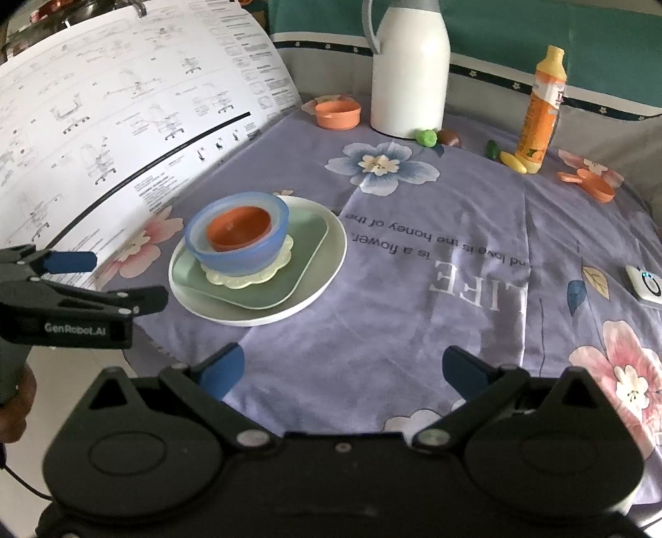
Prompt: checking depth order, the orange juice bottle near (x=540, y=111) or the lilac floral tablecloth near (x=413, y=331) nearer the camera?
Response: lilac floral tablecloth

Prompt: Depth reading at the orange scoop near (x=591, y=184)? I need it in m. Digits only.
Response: 0.435

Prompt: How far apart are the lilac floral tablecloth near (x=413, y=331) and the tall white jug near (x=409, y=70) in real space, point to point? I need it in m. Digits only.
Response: 0.442

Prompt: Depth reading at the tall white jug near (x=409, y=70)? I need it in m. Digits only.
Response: 0.438

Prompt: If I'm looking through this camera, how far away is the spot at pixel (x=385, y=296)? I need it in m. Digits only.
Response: 0.283

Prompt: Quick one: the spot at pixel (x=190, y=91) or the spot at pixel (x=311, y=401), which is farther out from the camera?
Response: spot at pixel (x=190, y=91)

